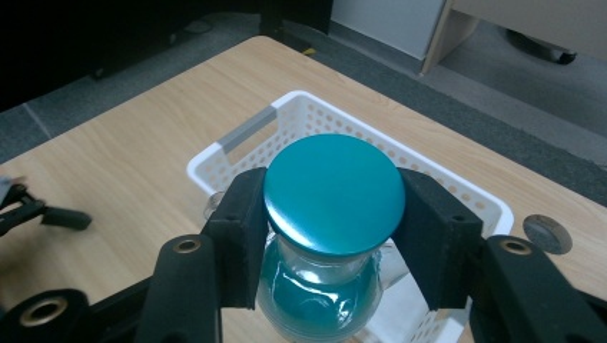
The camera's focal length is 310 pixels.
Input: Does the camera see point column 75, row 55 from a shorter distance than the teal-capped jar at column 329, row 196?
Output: no
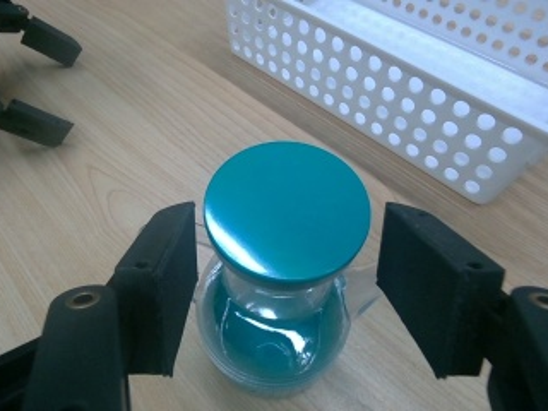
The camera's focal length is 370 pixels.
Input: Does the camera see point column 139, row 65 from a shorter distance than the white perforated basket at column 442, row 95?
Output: no
